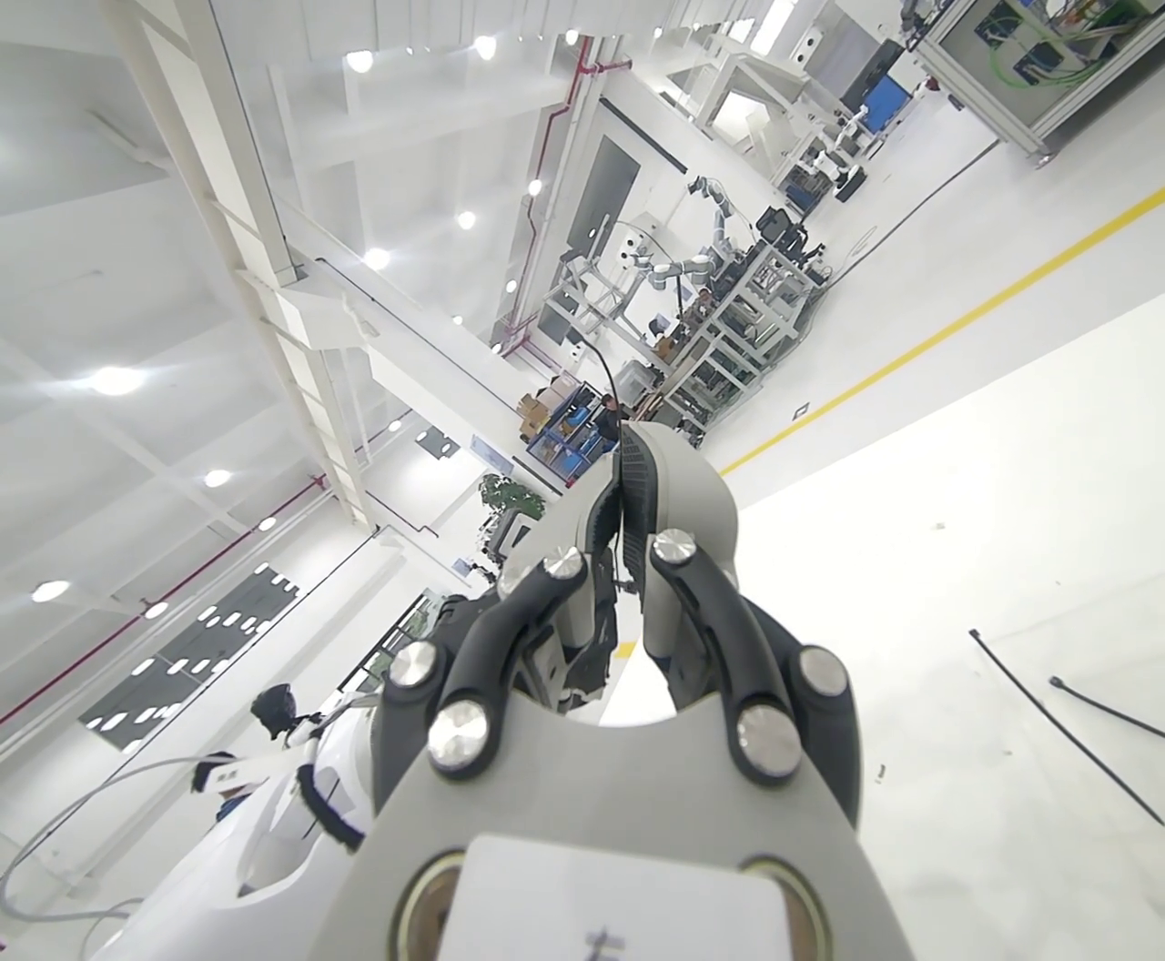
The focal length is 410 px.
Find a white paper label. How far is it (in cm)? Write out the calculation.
Location: (528, 899)
Edges: (455, 898), (782, 898)
Apparent size = 782 - 455 = 327 px
Physical size ≈ 4.0 cm
Distance = focal length * physical size / apparent size = 410 * 4.0 / 327 = 5.0 cm
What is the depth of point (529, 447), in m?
4.269
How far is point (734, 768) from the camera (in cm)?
6.2
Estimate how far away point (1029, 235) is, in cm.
194.8
